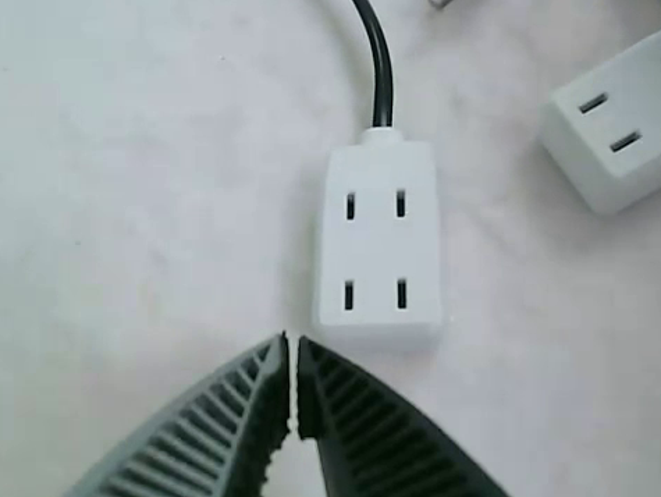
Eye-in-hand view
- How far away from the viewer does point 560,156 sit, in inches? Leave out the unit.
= 6.0
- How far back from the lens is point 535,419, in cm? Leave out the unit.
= 14.4
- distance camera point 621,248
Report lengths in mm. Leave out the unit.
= 152
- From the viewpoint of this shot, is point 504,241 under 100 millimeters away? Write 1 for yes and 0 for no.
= 0
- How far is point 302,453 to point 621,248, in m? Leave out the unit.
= 0.091
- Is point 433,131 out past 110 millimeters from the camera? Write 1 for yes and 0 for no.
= 1
